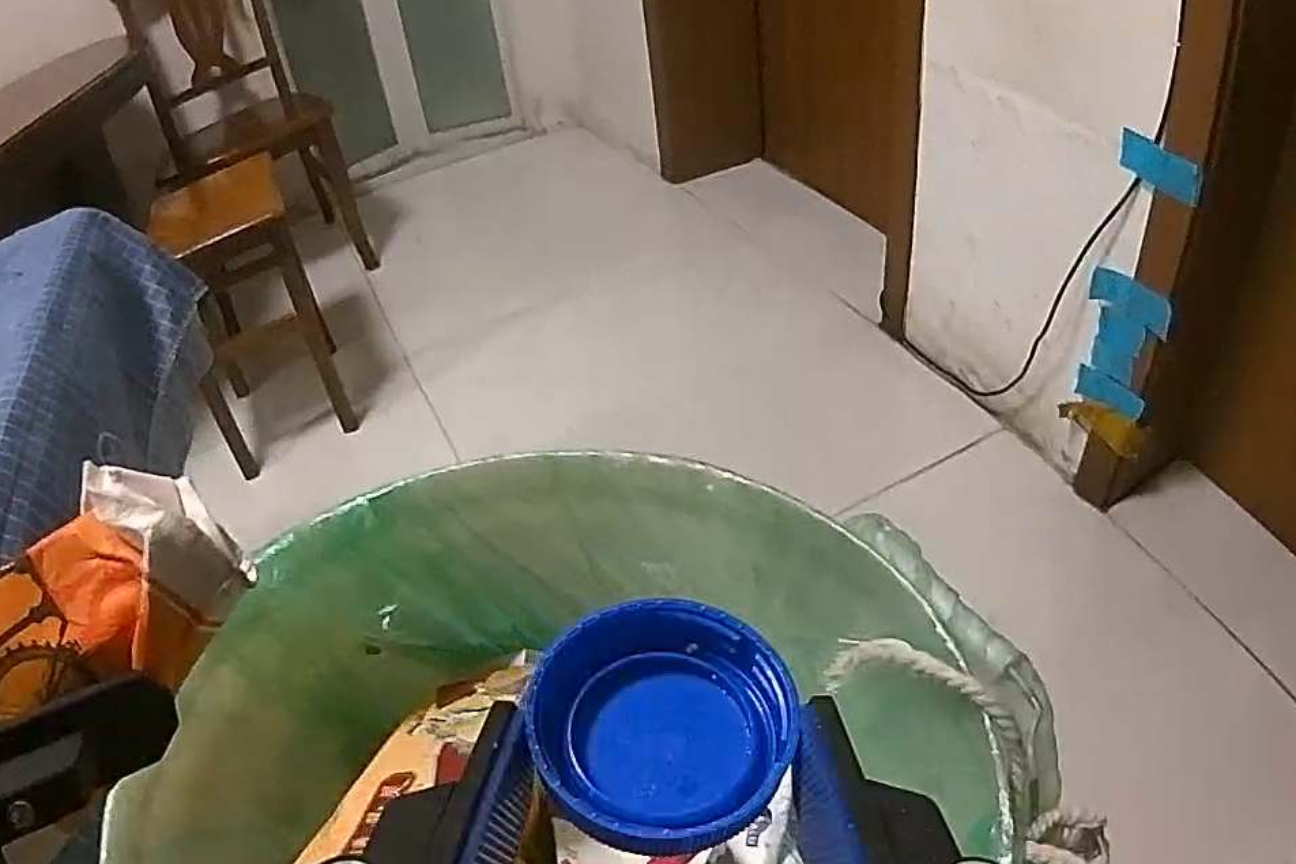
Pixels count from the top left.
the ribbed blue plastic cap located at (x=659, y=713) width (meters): 0.040
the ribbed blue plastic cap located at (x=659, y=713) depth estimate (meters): 0.125
